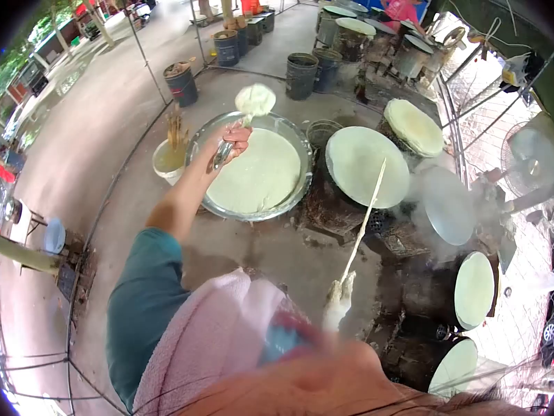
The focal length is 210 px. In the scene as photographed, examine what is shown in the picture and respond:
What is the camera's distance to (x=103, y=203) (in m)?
1.534

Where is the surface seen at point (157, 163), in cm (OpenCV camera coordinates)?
(-64.6, -25.0, 100.2)

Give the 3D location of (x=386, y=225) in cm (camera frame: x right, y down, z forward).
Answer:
(60.0, 8.7, 105.5)

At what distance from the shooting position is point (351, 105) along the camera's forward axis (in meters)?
1.963

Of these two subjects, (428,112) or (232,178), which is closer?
(232,178)

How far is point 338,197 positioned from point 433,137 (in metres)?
0.712

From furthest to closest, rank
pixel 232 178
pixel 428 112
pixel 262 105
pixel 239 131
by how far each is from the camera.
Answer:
pixel 428 112 → pixel 232 178 → pixel 262 105 → pixel 239 131

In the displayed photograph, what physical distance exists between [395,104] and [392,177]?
1.588ft

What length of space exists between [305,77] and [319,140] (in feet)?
2.526

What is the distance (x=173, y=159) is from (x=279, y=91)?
1.342 metres

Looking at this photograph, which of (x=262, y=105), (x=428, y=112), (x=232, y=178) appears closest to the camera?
(x=262, y=105)

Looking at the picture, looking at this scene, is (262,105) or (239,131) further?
(262,105)

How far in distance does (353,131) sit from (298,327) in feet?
2.702

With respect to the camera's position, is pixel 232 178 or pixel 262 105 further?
pixel 232 178

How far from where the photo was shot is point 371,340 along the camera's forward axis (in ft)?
4.012

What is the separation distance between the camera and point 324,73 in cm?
175.8

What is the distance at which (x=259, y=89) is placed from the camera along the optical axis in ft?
1.693

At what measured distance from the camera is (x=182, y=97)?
1.804 meters

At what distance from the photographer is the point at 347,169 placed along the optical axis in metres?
0.789

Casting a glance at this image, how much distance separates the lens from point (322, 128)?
1.361m

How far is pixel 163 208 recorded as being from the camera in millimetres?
362

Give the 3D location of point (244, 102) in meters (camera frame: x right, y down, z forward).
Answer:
(-0.088, -0.286, 0.522)

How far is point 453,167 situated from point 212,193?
2.473m
